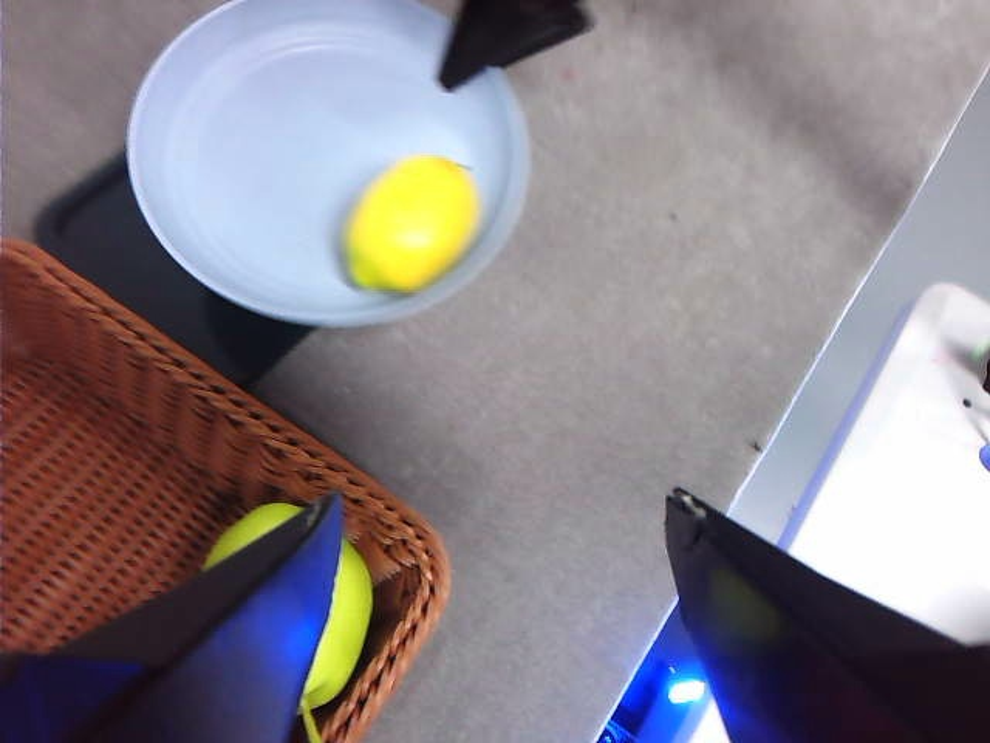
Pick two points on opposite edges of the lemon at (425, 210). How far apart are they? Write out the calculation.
True span ≈ 9.1 cm
Opposite edges: (354, 282), (466, 170)
Apparent span = √((466 - 354)² + (282 - 170)²) = 158 px
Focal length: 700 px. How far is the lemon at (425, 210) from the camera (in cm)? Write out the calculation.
Depth = focal length · true span / apparent span = 700 · 9.1 / 158 = 40.3 cm
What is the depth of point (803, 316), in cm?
45.9
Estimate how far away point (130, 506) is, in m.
0.36
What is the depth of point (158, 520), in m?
0.36
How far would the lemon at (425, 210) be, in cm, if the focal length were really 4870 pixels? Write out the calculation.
Depth = focal length · true span / apparent span = 4870 · 9.1 / 158 = 280.5 cm
